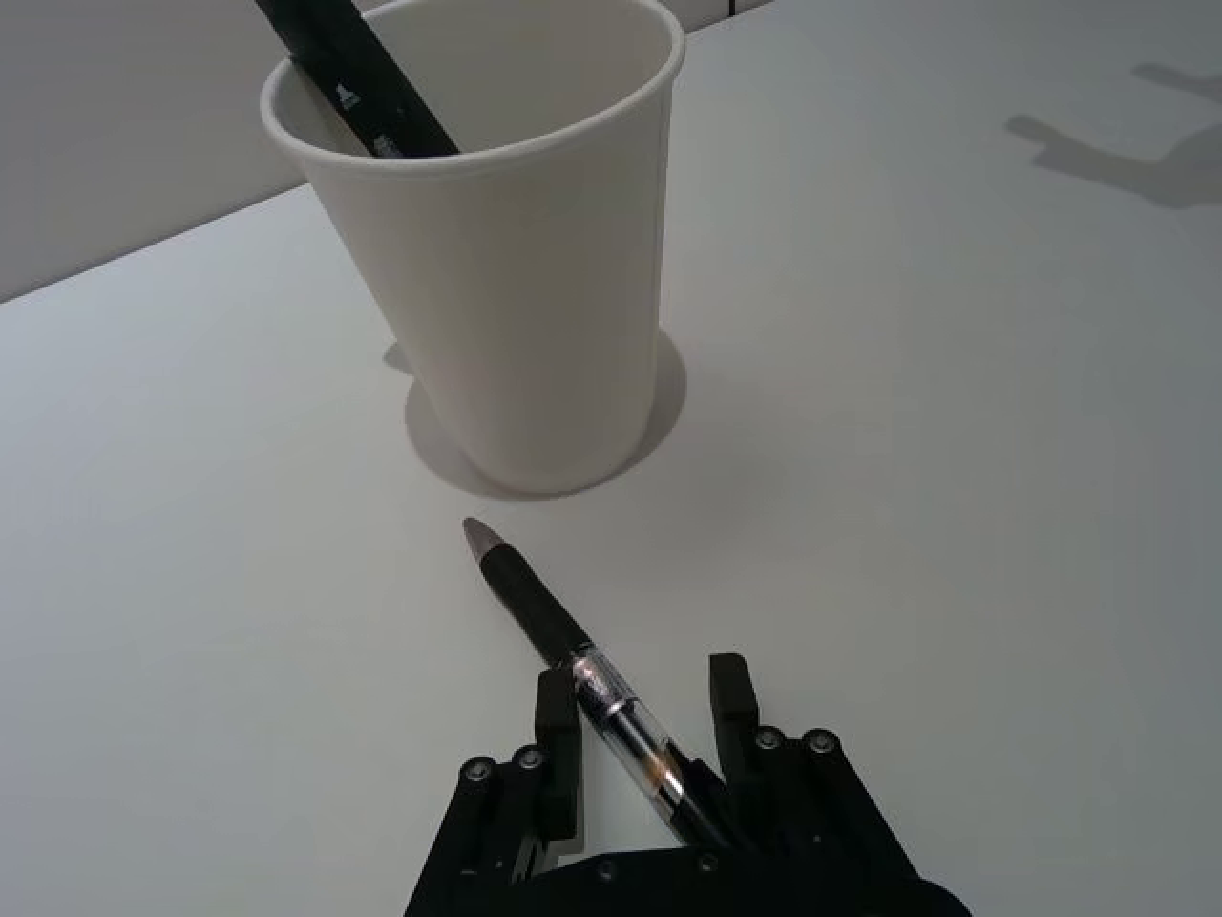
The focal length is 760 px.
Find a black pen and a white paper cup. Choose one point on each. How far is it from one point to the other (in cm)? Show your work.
Black pen: pixel (329, 39), depth ≈ 15.9 cm
White paper cup: pixel (506, 256), depth ≈ 14.8 cm
Difference in the image plane ≈ 6.3 cm
Depth difference = 15.9 − 14.8 = 1.1 cm
Total distance = √(difference in the image plane² + depth difference²) = √(6.3² + 1.1²) = 6.4 cm
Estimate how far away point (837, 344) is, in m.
0.241
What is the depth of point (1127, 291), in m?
0.255
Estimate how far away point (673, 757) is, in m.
0.154
